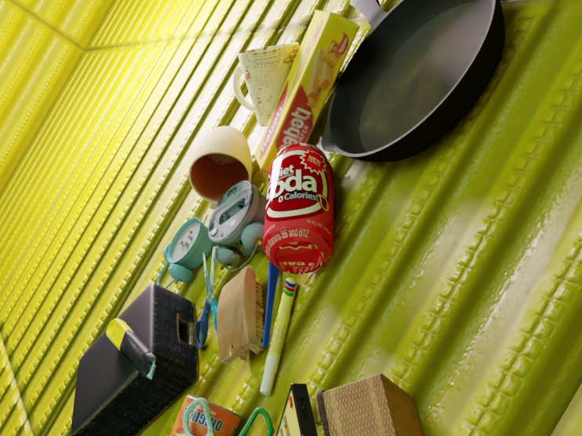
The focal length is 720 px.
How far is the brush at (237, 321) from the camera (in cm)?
81.5
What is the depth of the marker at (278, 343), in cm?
76.4
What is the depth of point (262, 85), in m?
0.926
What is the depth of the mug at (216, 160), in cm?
101.7
